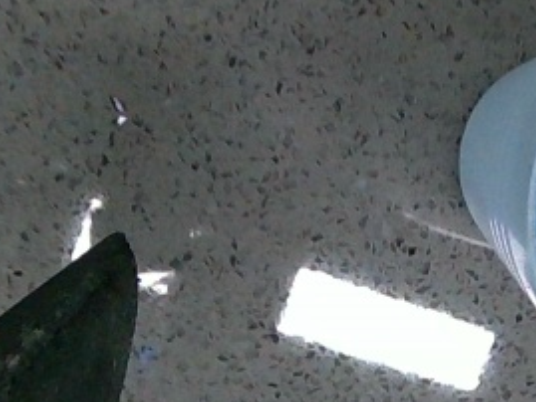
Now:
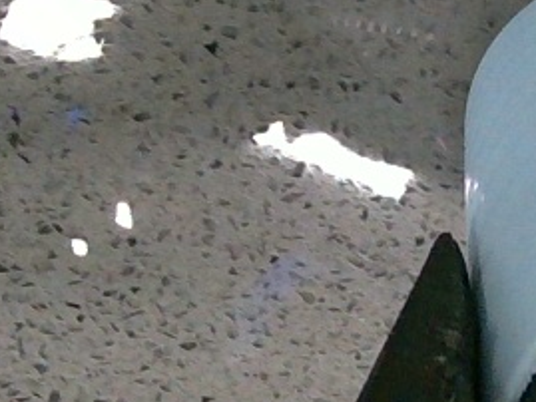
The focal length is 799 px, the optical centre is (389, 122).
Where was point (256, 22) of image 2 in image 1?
[391, 164]
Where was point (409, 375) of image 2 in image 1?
on the gripper
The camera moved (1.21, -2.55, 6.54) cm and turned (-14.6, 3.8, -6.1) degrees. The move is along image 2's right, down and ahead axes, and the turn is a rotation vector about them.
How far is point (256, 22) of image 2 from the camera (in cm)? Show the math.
Match in image 1: (391, 164)
Lens distortion: small
With the camera's turn undone = (391, 164) rotated by (14.6, -3.8, 6.1) degrees = (344, -45)
Disparity in x = 344 - 256 = 88 px
Pixels from centre = 344 - 389 = -45 px
Depth = (focal length * move right - pixels from centre * move ahead) / disparity = (799 * 1.21 - (-45) * 6.54) / 88 = (966.79 - (-294.3)) / 88 = 1261.09 / 88 = 14.3 cm
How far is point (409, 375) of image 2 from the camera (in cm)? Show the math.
Match in image 1: it moves with the camera, so can't triangulate
Estimated depth ~ 7.3 cm
